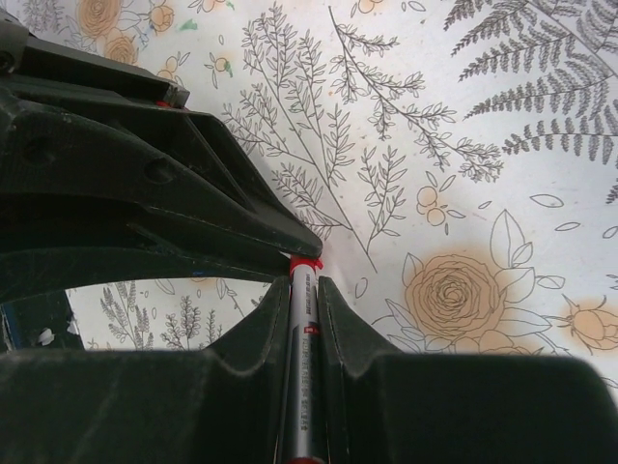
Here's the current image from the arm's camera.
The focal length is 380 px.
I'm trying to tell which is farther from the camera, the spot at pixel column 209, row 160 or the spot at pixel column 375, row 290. When the spot at pixel column 209, row 160 and the spot at pixel column 375, row 290 are compared by camera distance, the farther is the spot at pixel column 375, row 290.
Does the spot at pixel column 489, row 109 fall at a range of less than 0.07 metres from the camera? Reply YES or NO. NO.
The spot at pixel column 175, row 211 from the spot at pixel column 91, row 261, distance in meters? Straight-line distance, the spot at pixel column 175, row 211 to the spot at pixel column 91, row 261: 0.031 metres.
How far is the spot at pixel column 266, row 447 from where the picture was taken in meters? The spot at pixel column 266, row 447 lies at roughly 0.070 metres from the camera.
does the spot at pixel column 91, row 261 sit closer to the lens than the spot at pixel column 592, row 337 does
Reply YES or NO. YES.
